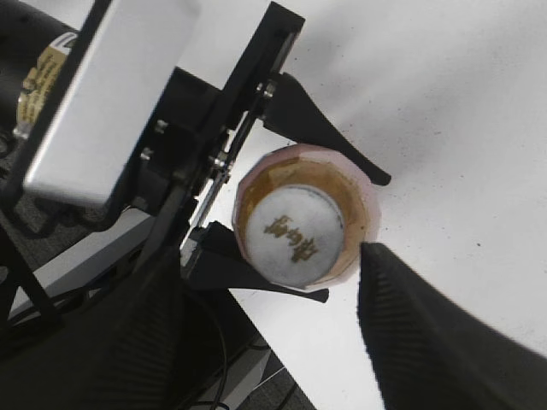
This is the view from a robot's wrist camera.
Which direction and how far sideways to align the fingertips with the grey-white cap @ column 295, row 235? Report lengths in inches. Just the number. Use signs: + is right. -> +0.3
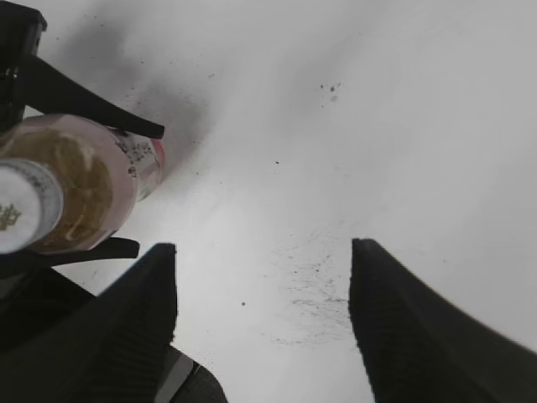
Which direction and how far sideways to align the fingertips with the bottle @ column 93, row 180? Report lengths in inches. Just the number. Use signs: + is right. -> -3.1
